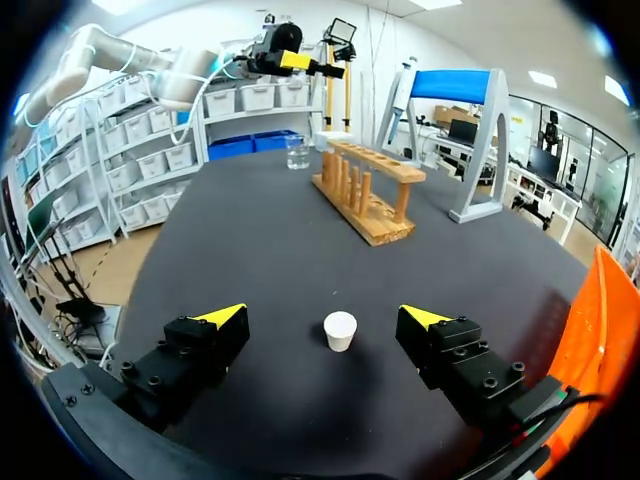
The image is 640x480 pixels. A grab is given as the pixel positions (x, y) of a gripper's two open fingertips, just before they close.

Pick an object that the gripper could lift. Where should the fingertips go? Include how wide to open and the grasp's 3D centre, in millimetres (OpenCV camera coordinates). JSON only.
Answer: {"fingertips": [[309, 336], [368, 341]], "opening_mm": 43, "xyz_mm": [10, 76, 139]}

